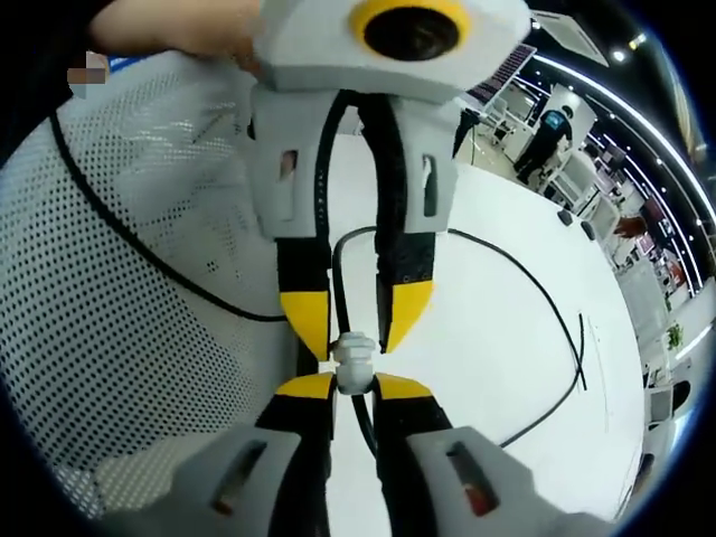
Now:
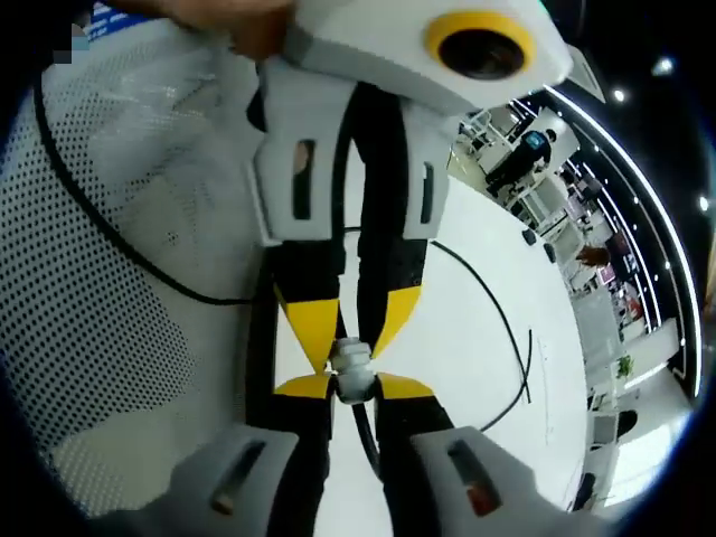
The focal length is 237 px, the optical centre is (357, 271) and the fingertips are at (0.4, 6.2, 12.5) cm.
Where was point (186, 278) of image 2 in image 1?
[231, 297]
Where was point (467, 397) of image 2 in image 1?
[520, 389]
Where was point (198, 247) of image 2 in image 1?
[239, 268]
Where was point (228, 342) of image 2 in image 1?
[279, 358]
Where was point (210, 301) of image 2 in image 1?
[259, 318]
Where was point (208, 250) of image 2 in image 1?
[249, 269]
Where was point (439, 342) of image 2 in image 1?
[486, 336]
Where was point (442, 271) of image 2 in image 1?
[481, 264]
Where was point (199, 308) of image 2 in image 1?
[249, 326]
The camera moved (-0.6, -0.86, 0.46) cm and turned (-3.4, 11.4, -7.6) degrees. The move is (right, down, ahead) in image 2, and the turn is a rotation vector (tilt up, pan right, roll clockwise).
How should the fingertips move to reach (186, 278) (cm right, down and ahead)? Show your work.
Match in image 1: (231, 297)
Lens distortion: too large to triangulate
Depth by eye ≈ 17.8 cm
Right of the camera ≈ -15.9 cm
Down from the camera ≈ 0.6 cm
Offset = (right, down, depth) − fingertips = (-15.9, 0.6, 17.8) − (0.4, 6.2, 12.5) = (-16.3, -5.6, 5.3) cm
Would the fingertips close on that exact spot? no
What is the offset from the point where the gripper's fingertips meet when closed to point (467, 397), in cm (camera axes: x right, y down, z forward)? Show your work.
Match in image 1: (520, 389)
Lens distortion: too large to triangulate
Depth by eye ≈ 26.2 cm
Right of the camera ≈ 14.8 cm
Down from the camera ≈ 17.1 cm
Offset = (right, down, depth) − fingertips = (14.8, 17.1, 26.2) − (0.4, 6.2, 12.5) = (14.4, 10.9, 13.7) cm
Would the fingertips close on that exact spot? no
